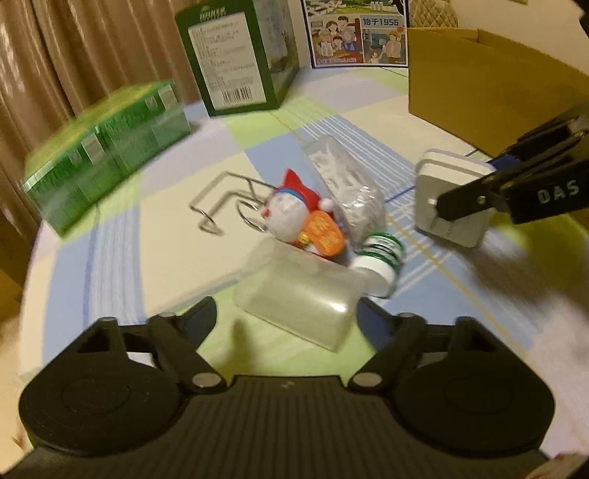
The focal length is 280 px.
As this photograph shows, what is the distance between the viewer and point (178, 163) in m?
0.35

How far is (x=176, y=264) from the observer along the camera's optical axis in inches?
9.00

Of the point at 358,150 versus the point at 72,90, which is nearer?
the point at 358,150

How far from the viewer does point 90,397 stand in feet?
0.14

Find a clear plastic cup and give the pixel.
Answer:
(301, 298)

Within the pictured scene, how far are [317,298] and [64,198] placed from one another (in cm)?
34.7

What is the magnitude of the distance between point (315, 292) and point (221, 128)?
332mm

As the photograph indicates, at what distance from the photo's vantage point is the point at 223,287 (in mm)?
205

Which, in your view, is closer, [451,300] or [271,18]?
[451,300]

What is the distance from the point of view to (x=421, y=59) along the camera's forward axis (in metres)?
0.27

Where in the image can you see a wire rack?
(210, 186)

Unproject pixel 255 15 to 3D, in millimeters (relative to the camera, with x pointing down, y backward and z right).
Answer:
(-303, -290, -44)

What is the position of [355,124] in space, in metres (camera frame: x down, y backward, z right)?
(-0.146, -0.338, 0.091)

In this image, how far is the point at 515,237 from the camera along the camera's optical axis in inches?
7.08

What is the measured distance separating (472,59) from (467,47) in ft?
0.05

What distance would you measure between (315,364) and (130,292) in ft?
0.56

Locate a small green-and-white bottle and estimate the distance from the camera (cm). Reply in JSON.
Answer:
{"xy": [379, 258], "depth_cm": 16.7}

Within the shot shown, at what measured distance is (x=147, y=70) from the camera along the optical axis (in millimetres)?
990

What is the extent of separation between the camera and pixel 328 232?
0.590ft
